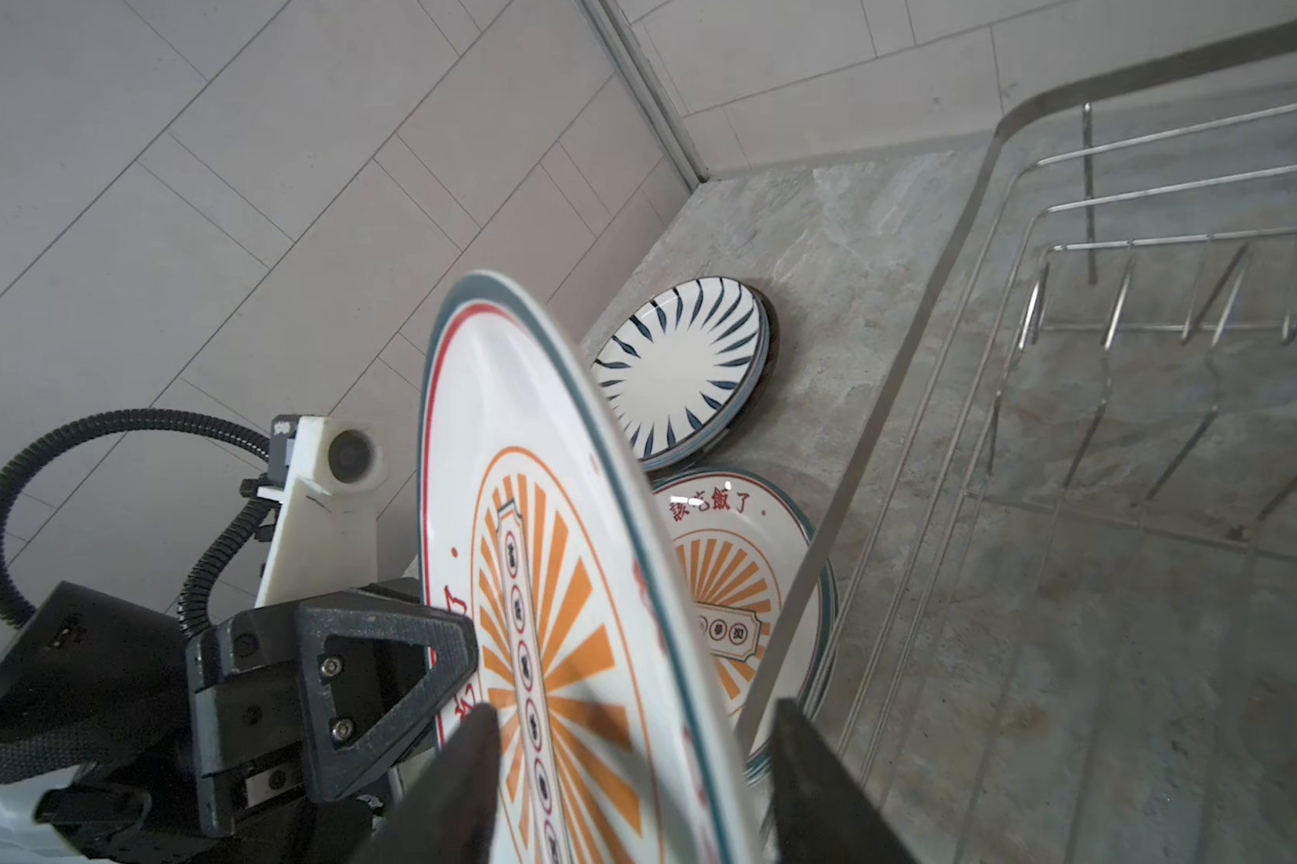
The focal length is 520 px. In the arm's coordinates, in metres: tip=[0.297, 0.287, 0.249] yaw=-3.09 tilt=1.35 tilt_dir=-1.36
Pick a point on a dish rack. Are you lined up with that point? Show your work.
Dish rack: at (1109, 666)
Spot straight below the gripper: (613, 732)
Gap right in the picture ~ 0.108 m
Gap up in the picture ~ 0.068 m
Picture right, in the arm's axes = (cos(yaw), sin(yaw)) = (cos(-3.09), sin(-3.09)) = (-0.999, -0.052)
Picture up, in the arm's axes = (-sin(yaw), cos(yaw)) = (0.052, -0.999)
Move = gap right * picture right + gap up * picture up = 0.108 * (-0.999, -0.052) + 0.068 * (0.052, -0.999) = (-0.104, -0.074) m
Goal = tip + move = (0.297, 0.287) + (-0.104, -0.074) = (0.193, 0.213) m
Length of the move = sqrt((-0.104)**2 + (-0.074)**2) = 0.128 m
Lined up (within 0.02 m)? 0.128 >= 0.02, so no
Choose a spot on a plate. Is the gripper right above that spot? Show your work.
Plate: at (546, 543)
Spot straight below the gripper: (613, 732)
Gap right in the picture ~ -0.008 m
Gap up in the picture ~ 0.033 m
Picture right, in the arm's axes = (cos(yaw), sin(yaw)) = (cos(-3.09), sin(-3.09)) = (-0.999, -0.052)
Picture up, in the arm's axes = (-sin(yaw), cos(yaw)) = (0.052, -0.999)
Move = gap right * picture right + gap up * picture up = -0.008 * (-0.999, -0.052) + 0.033 * (0.052, -0.999) = (0.010, -0.033) m
Goal = tip + move = (0.297, 0.287) + (0.010, -0.033) = (0.307, 0.254) m
Length of the move = sqrt(0.010**2 + (-0.033)**2) = 0.034 m
Lined up (within 0.02 m)? 0.034 >= 0.02, so no
